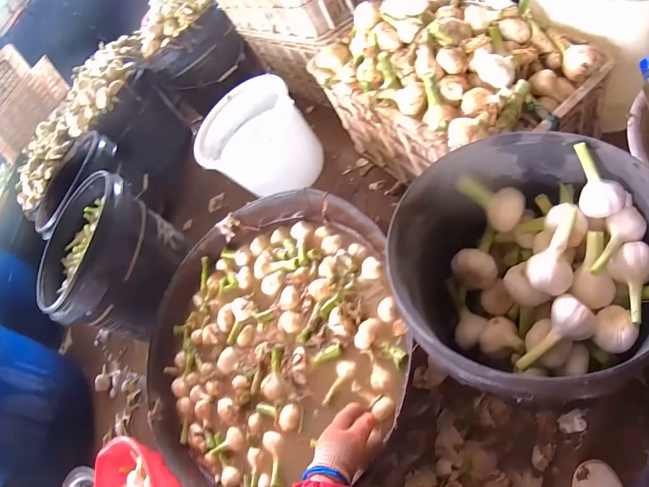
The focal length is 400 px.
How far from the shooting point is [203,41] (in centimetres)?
123.8

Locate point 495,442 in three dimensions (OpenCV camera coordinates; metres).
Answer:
(0.275, 0.333, 0.552)

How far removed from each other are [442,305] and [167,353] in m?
0.628

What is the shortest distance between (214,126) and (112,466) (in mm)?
863

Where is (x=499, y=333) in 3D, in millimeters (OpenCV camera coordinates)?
(220, 113, 456)

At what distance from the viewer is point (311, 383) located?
2.075 ft

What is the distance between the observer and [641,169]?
0.323 metres

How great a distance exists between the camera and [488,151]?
427 millimetres

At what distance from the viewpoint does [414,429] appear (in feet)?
2.036

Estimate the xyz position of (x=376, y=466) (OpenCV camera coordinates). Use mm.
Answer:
(77, 390, 611)

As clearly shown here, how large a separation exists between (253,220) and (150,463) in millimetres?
535

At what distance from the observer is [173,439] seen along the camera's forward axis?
2.334 feet

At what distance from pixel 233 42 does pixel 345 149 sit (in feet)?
2.237

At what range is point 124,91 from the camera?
120.5 centimetres

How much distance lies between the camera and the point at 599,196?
14.22 inches

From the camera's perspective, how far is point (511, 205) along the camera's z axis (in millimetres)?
458
